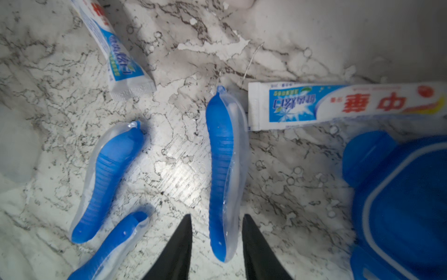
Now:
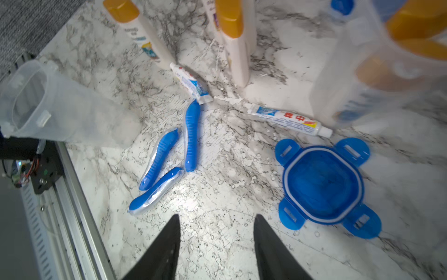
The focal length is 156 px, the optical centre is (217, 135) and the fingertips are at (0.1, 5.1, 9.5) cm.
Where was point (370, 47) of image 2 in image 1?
out of view
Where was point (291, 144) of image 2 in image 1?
[375, 144]
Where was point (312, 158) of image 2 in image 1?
[425, 166]
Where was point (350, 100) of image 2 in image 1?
out of view
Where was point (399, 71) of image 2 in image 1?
out of view
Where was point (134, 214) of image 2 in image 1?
out of view
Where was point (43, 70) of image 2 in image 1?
out of view
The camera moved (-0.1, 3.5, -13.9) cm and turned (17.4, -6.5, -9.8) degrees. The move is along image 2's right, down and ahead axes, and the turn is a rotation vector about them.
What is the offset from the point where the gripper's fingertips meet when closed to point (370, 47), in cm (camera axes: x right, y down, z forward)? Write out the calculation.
Same point in image 1: out of view, so can't triangulate
Estimated depth ≈ 9.4 cm
Right of the camera ≈ 9.2 cm
Down from the camera ≈ -4.9 cm
From the fingertips = (right, down, depth) − fingertips = (9.2, -4.9, 9.4) − (0.1, 5.1, 9.5) = (9.1, -10.0, -0.1) cm
Would closing now pinch that exact spot? no
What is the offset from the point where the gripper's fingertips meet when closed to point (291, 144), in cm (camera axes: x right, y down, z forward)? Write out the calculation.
Same point in image 1: (375, 144)
Lens distortion: small
Corrected for the turn = (375, 144) rotated by (-17.4, 6.5, 9.8) degrees = (427, 236)
Disparity in x = 427 − 291 = 136 px
Pixels from centre = 427 − 217 = 210 px
Depth = (focal length × move right − pixels from centre × move ahead) / disparity = (156 × (-0.1) − 210 × (-13.9)) / 136 = (-15.6 − (-2919)) / 136 = 2903.4 / 136 = 21.3 cm
Right of the camera ≈ 10.0 cm
Down from the camera ≈ 1.1 cm
From the fingertips = (right, down, depth) − fingertips = (10.0, 1.1, 21.3) − (0.1, 5.1, 9.5) = (9.9, -4.0, 11.8) cm
Would closing now pinch that exact spot? no
